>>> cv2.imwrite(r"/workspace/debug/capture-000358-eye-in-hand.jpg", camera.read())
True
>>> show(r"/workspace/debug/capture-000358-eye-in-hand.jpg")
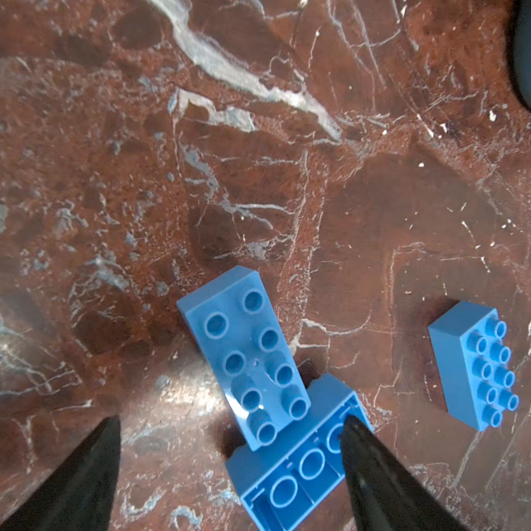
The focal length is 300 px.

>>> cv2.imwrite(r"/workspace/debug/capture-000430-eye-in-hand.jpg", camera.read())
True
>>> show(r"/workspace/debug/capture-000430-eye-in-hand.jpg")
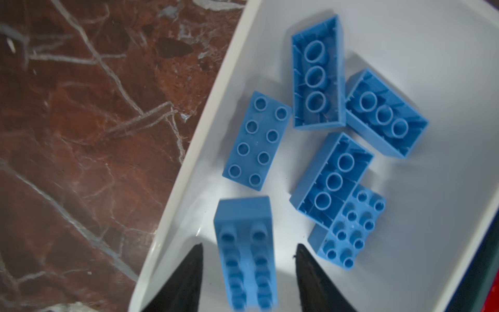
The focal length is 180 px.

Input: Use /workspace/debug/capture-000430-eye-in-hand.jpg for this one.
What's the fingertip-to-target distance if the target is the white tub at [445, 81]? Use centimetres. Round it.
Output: I estimate 17 cm.
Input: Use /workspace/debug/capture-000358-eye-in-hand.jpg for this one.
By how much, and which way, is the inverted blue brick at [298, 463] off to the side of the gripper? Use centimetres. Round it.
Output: Estimate: 3 cm to the right.
